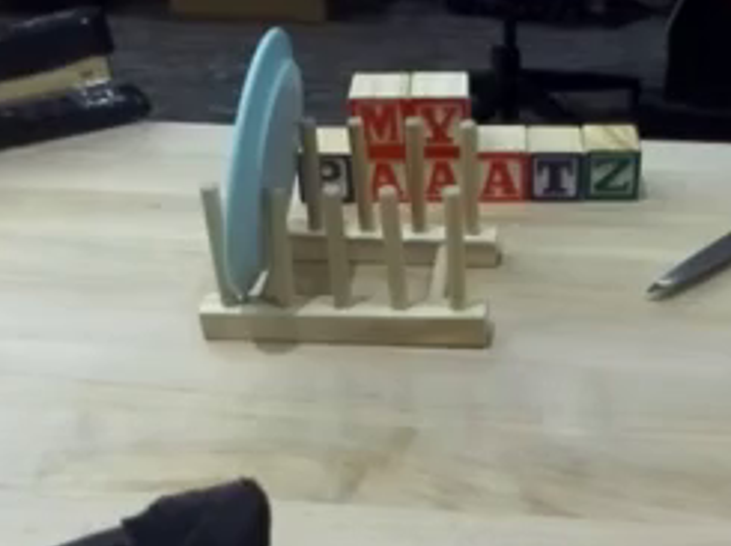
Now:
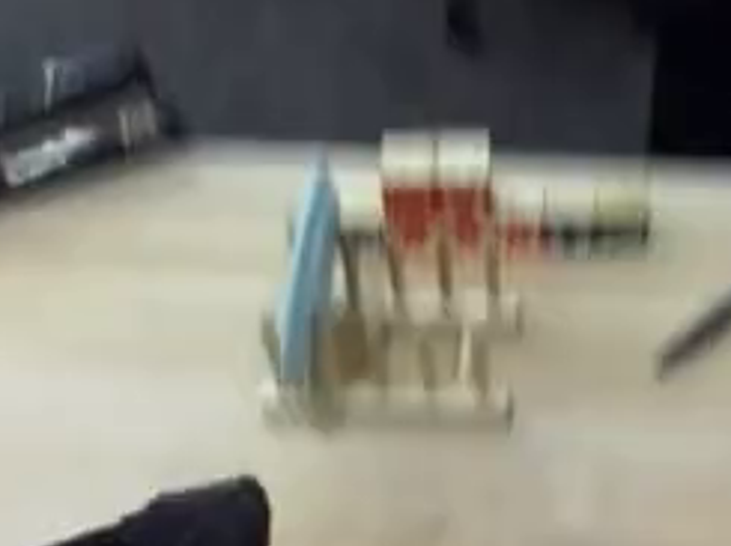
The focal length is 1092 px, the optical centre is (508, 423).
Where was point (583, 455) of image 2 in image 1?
[573, 371]
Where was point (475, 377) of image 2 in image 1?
[450, 296]
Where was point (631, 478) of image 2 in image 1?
[629, 392]
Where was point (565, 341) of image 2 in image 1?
[551, 273]
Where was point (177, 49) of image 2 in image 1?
hidden
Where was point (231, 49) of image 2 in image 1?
hidden
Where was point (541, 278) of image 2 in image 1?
[524, 222]
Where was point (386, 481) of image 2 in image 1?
[343, 396]
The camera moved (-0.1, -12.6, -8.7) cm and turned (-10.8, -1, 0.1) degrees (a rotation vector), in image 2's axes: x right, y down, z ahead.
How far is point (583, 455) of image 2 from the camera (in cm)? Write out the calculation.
Match in image 1: (573, 371)
Lens distortion: small
With the camera's turn undone = (573, 371) rotated by (10.8, 1, -0.1) degrees = (594, 160)
Disparity in y = 160 − 455 = -295 px
Pixels from centre = 160 − 423 = -263 px
Depth = (focal length × move down − pixels from centre × move ahead) / disparity = (1092 × (-12.6) − (-263) × (-8.7)) / (-295) = (-13759.2 − 2288.1) / (-295) = -16047.3 / (-295) = 54.4 cm
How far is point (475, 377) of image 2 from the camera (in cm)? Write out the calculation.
Match in image 1: (450, 296)
Lens distortion: small
With the camera's turn undone = (450, 296) rotated by (10.8, 1, -0.1) degrees = (467, 80)
Disparity in y = 80 − 377 = -297 px
Pixels from centre = 80 − 423 = -343 px
Depth = (focal length × move down − pixels from centre × move ahead) / disparity = (1092 × (-12.6) − (-343) × (-8.7)) / (-297) = (-13759.2 − 2984.1) / (-297) = -16743.3 / (-297) = 56.4 cm
